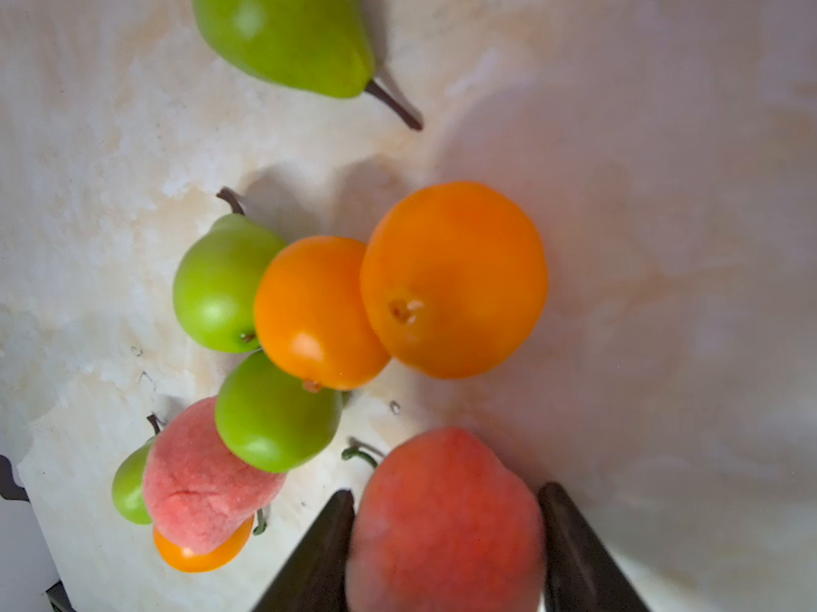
Projected onto the approach axis, the distance from the fingertips to the green pear at 276,0 comes to 0.9 inches.
In the plane normal to the approach direction, the tool must move to align with the green pear at 276,0 by 1.1 inches to the left and 3.7 inches up.
According to the wrist camera, the orange at 452,271 sits relative to the claw's center line at 2.3 inches up.
The camera is separated from the orange at 452,271 by 2.5 inches.
